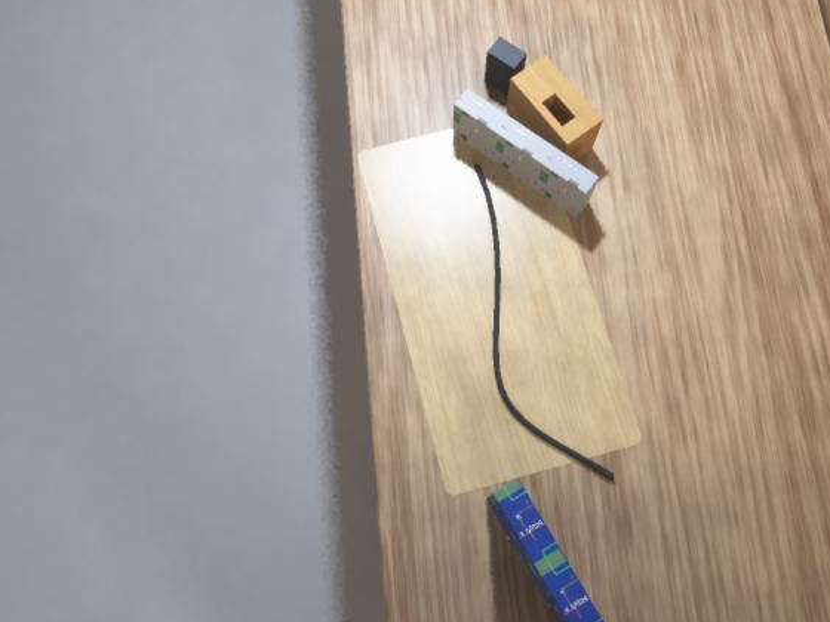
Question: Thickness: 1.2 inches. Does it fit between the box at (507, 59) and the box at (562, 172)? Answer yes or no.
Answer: Yes

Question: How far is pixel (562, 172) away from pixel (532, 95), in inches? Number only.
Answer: 3.9

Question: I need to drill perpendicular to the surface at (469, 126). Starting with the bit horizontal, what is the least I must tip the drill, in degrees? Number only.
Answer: 0

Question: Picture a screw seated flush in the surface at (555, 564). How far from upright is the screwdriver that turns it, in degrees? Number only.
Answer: 0

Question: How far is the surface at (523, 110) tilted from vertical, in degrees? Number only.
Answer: 0

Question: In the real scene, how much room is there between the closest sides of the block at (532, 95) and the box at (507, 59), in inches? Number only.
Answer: 0.3

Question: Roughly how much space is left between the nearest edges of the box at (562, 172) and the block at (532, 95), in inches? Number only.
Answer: 0.4

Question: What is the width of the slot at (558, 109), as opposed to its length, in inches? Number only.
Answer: 0.8

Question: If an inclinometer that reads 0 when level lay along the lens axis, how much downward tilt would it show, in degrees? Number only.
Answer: 75

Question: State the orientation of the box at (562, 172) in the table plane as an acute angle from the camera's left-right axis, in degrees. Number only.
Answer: 38

